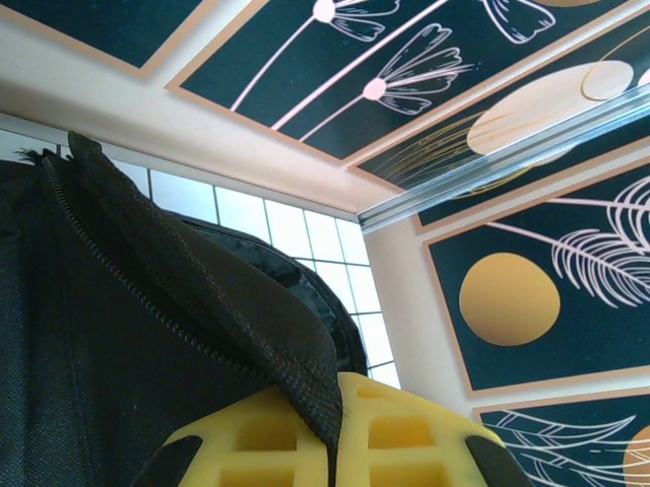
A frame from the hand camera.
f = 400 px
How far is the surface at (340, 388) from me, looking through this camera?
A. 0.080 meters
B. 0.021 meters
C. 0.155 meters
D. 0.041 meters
A.
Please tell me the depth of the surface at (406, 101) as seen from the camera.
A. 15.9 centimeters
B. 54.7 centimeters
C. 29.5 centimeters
B.
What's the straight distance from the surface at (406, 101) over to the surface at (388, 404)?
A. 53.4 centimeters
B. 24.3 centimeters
A.
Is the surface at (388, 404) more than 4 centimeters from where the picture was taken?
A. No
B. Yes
B.
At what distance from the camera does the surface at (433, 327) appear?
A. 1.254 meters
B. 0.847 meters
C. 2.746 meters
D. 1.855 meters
B.
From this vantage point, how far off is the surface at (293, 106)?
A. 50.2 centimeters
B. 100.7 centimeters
A.
